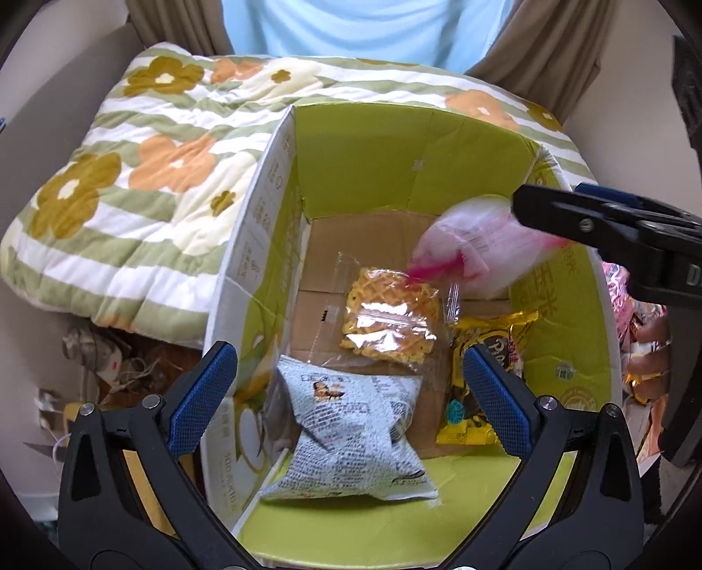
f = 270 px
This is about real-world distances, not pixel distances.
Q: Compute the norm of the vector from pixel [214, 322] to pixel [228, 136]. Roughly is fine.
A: I'd say 27 in.
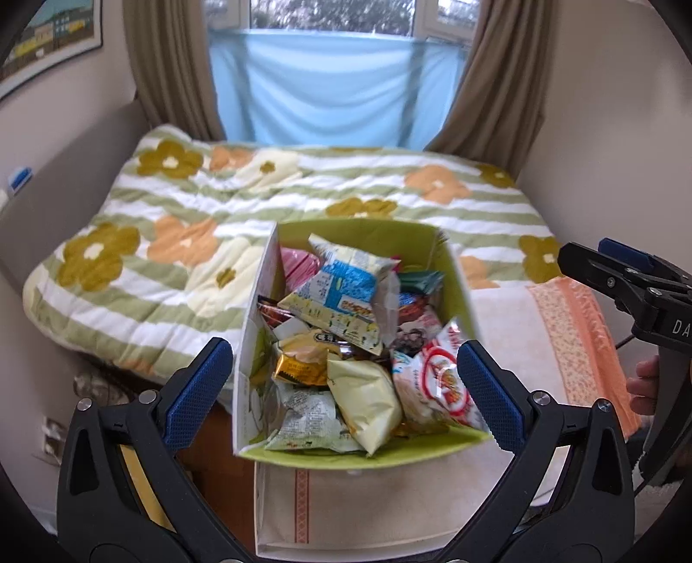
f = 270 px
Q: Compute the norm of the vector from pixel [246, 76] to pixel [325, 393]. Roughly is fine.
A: I'd say 59 in.
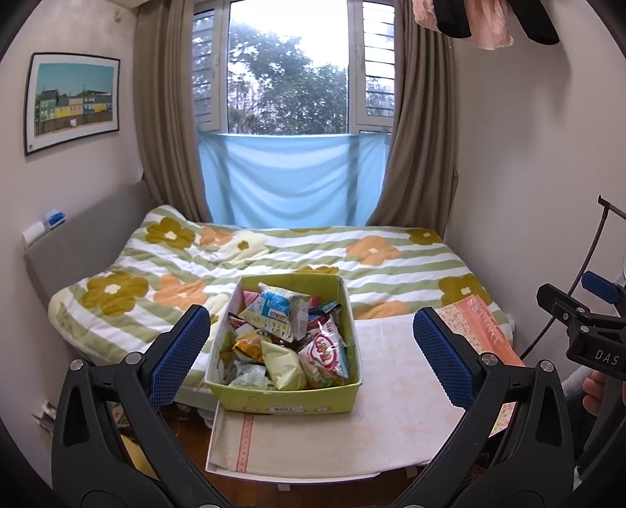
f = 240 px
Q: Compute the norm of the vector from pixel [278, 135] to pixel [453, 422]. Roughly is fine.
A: I'd say 68 in.
